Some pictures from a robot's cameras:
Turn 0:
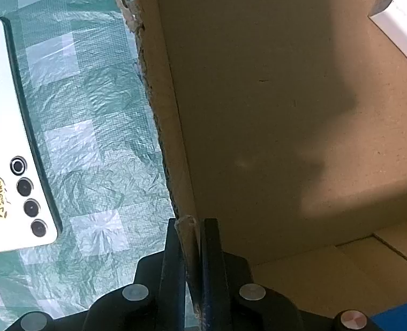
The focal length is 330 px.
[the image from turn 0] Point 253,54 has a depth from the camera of 19.5 cm.
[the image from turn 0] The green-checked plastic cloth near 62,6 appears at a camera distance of 18.3 cm.
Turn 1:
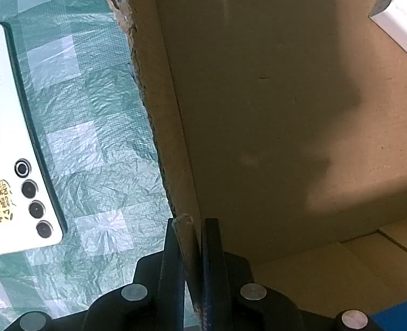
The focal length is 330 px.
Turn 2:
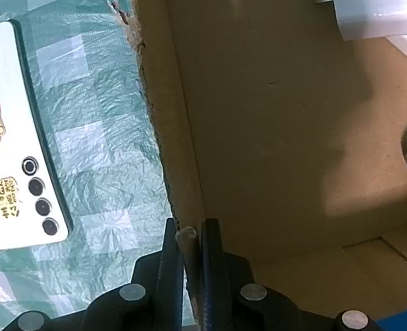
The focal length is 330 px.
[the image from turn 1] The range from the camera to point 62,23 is 18.7 cm.
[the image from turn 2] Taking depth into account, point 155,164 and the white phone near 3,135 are 11.0 cm apart.
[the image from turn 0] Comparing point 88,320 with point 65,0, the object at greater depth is point 65,0.
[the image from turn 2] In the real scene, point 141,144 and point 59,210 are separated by 7.5 cm, point to point.
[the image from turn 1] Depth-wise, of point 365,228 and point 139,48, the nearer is point 139,48.
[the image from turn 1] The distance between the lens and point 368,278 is 16.6 cm.
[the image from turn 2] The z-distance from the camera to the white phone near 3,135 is 19.8 cm.
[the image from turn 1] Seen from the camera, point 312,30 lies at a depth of 19.3 cm.
